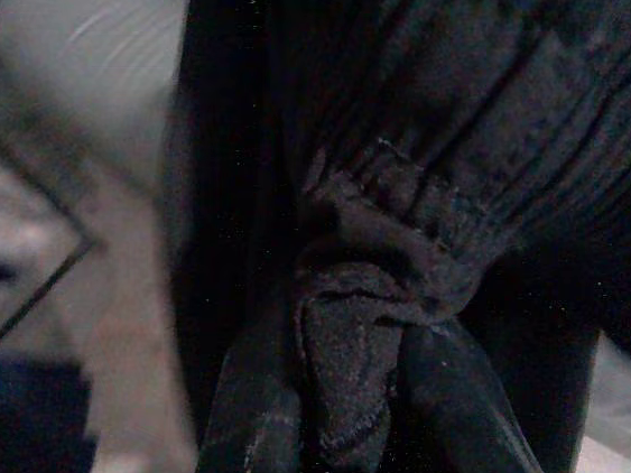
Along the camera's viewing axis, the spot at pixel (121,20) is 0.49 metres out.
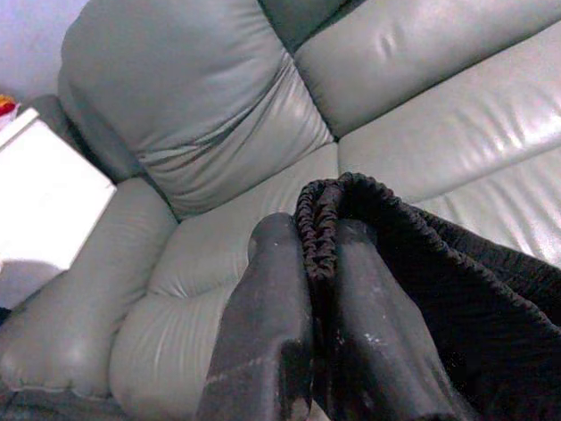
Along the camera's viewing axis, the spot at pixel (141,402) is 0.61 metres out.
